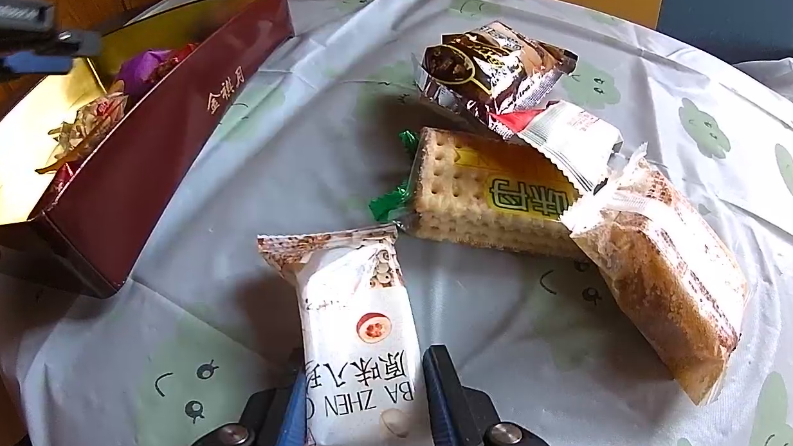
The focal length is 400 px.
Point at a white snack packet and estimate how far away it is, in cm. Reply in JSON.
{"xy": [368, 423], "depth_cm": 10.2}
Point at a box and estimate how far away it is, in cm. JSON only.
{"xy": [85, 240], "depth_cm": 13.1}
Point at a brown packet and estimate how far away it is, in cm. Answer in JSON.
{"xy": [671, 275], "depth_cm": 10.0}
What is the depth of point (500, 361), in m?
0.12
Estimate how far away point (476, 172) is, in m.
0.14
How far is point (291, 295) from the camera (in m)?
0.14
